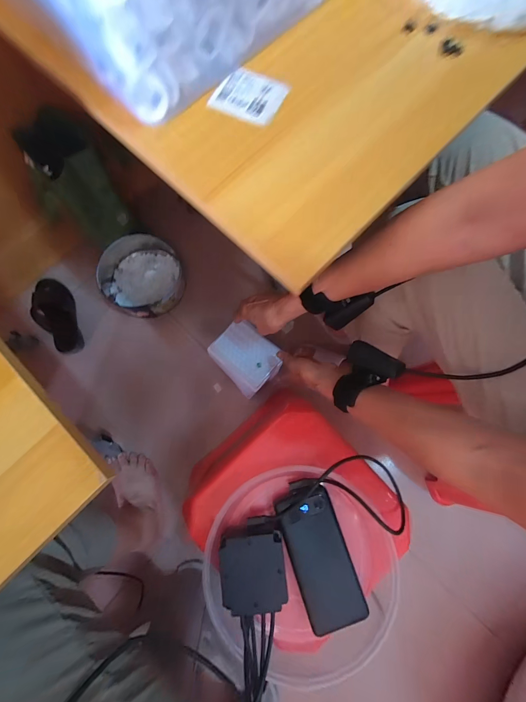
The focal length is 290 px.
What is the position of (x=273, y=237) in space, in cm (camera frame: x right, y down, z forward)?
(0.7, -8.7, 22.5)

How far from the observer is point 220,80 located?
25.9cm

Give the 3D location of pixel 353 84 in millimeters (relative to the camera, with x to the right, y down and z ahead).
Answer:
(80, -238, 266)

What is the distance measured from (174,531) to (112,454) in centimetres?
22.4

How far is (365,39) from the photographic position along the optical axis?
27.7cm

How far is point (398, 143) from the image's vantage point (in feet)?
0.830

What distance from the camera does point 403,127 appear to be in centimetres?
25.7

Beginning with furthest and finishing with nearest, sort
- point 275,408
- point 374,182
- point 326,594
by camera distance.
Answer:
point 275,408, point 326,594, point 374,182

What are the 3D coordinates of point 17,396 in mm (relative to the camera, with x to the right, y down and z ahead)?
(-172, 32, 202)

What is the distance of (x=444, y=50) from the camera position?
10.70 inches

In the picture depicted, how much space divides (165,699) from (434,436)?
384 millimetres

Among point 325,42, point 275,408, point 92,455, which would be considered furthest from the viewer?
point 275,408

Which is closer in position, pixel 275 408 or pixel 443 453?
pixel 443 453

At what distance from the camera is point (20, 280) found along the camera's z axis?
2.257ft

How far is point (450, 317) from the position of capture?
35.8cm

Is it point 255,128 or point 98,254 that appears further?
point 98,254

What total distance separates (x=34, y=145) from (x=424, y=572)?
1130mm

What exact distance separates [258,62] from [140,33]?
4.55 inches

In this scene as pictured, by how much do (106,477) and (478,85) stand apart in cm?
44.6

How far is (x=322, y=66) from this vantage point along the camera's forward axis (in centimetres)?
26.8

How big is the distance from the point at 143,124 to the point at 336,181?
0.169 meters

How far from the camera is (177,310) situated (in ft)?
2.443

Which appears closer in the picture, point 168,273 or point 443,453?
point 443,453
